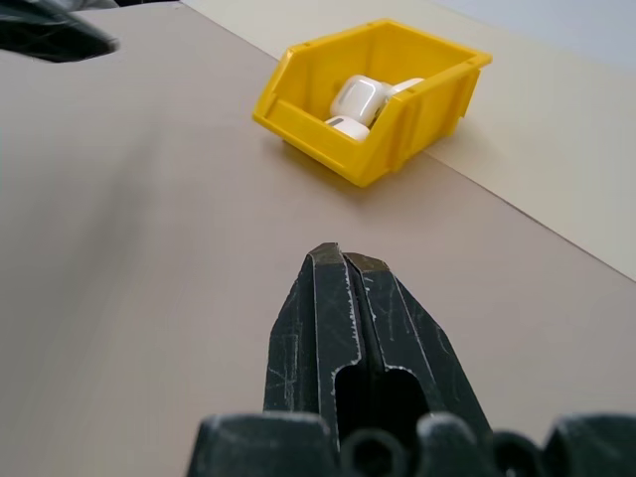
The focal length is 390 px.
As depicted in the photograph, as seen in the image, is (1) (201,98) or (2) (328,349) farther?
(1) (201,98)

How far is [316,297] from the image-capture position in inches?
2.71

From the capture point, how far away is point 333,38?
342 mm

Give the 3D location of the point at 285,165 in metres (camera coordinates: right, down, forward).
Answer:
(-0.022, -0.062, 0.331)

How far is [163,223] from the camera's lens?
27.6 centimetres

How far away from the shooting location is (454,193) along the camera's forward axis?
1.048 feet

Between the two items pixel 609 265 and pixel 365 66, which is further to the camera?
pixel 365 66

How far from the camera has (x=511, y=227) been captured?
0.975 ft

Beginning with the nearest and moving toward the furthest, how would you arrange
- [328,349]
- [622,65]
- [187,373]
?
[328,349]
[187,373]
[622,65]

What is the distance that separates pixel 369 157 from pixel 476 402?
23.7 cm

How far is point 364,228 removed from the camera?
28.3 centimetres

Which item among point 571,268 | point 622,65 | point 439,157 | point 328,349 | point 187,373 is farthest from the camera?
point 622,65

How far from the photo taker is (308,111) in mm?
356

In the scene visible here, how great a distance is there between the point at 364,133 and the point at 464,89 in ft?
0.306

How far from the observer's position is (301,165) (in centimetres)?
33.2

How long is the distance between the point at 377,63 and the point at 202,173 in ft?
0.710

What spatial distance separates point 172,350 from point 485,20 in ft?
2.300

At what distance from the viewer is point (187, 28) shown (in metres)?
0.551

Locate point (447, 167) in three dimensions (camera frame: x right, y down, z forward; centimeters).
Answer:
(11.9, -6.3, 34.4)

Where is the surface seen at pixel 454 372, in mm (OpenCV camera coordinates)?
(22, 21, 60)

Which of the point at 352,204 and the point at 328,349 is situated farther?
the point at 352,204

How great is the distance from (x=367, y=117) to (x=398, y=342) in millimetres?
318

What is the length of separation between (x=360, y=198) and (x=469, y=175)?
0.349 feet
